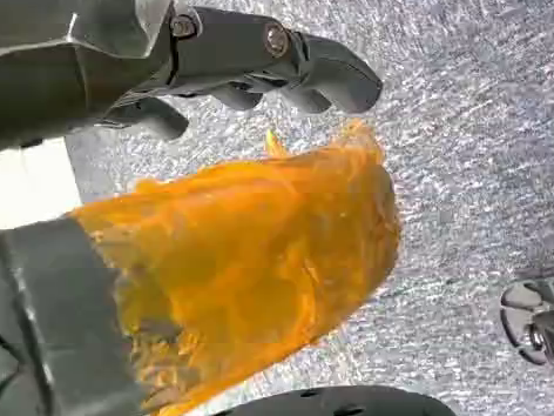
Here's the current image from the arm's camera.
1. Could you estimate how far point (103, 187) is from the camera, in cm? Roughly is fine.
107 cm
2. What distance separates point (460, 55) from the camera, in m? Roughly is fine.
0.55 m
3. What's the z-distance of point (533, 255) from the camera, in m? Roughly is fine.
0.52 m
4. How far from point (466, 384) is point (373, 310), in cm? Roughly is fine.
14 cm
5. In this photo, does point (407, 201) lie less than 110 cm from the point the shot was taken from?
Yes
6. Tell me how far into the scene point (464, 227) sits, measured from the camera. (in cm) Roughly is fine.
56 cm
